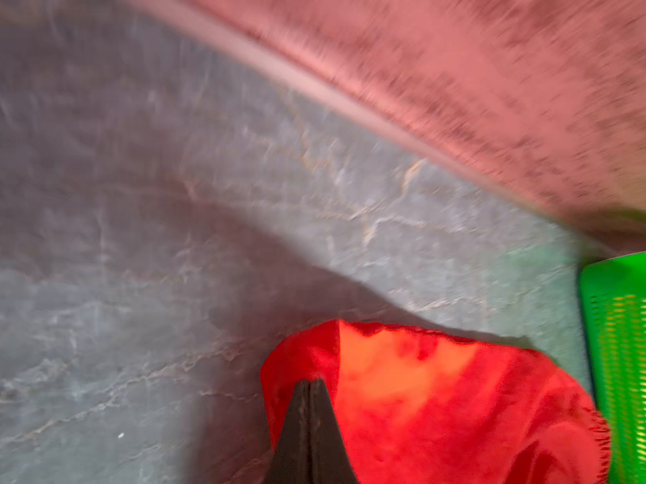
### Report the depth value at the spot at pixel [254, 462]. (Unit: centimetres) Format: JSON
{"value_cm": 16.4}

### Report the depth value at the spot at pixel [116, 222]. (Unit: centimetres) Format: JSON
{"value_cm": 13.9}

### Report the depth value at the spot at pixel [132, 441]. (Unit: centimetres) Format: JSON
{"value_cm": 13.4}

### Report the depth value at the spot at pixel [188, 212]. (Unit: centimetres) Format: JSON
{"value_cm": 15.8}

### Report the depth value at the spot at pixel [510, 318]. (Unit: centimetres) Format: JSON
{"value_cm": 32.7}

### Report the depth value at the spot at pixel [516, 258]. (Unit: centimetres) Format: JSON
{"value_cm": 34.7}

